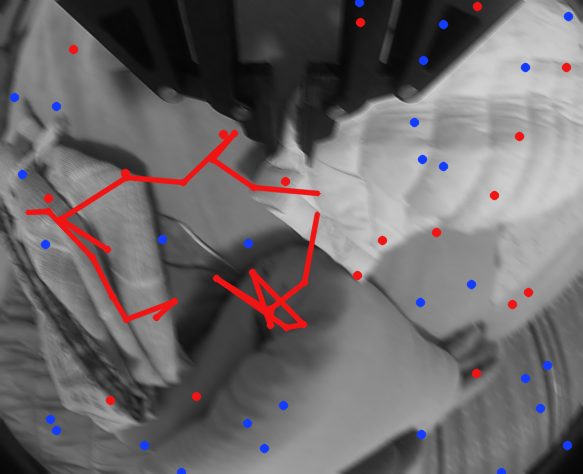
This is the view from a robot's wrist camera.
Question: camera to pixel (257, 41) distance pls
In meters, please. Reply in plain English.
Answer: The depth is 0.084 metres.

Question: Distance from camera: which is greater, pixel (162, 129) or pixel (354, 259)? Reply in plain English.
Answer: I think pixel (354, 259).

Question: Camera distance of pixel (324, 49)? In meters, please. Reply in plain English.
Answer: 0.088 metres, roughly.

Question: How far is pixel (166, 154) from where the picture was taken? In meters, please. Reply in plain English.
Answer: The depth is 0.123 metres.

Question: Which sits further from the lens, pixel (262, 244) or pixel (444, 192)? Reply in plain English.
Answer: Pixel (262, 244), I'd say.

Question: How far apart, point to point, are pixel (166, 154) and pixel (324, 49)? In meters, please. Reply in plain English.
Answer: My estimate is 0.108 metres.

